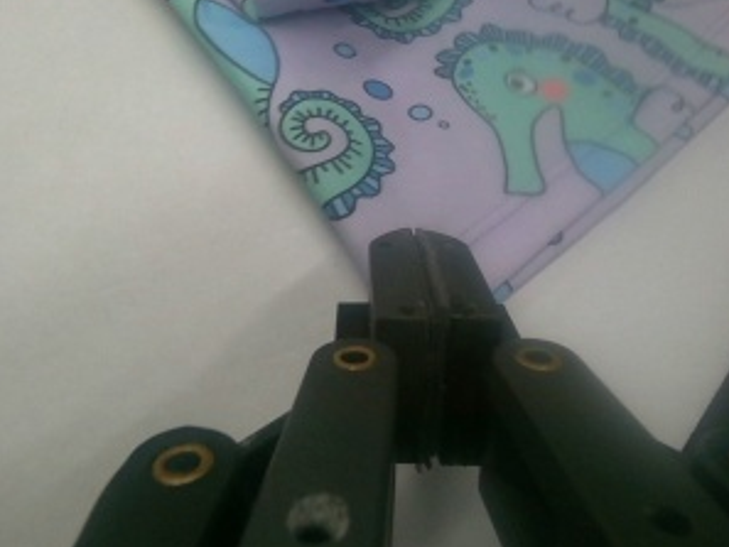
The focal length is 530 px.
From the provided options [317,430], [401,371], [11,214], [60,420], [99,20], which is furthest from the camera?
[99,20]

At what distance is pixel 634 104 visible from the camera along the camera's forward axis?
5.56 inches

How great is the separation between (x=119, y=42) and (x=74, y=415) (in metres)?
0.11

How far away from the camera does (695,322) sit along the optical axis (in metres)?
0.12

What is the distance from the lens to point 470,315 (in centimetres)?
8.0

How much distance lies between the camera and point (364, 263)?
0.11 meters

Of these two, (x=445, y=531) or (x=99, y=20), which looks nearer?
(x=445, y=531)

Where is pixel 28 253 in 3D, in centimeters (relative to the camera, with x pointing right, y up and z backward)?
(-7.5, 0.4, -11.7)

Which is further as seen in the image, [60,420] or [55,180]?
[55,180]

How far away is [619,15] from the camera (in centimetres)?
16.2

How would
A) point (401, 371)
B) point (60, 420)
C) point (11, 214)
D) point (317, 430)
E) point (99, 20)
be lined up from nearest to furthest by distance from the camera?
point (317, 430) < point (401, 371) < point (60, 420) < point (11, 214) < point (99, 20)

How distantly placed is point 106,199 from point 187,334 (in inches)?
1.62

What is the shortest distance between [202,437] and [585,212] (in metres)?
0.10

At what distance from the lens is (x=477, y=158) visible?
123 millimetres

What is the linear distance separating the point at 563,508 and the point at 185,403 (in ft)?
0.25

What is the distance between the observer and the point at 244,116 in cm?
14.1

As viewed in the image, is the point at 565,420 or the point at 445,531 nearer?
the point at 565,420

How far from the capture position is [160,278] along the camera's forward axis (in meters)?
0.12

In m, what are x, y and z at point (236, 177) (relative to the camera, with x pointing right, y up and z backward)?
(-0.032, 0.024, -0.131)

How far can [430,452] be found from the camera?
0.08 m

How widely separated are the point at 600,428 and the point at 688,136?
0.379ft

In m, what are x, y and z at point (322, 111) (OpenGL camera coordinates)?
(-0.010, 0.039, -0.128)

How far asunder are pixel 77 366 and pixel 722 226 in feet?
0.51
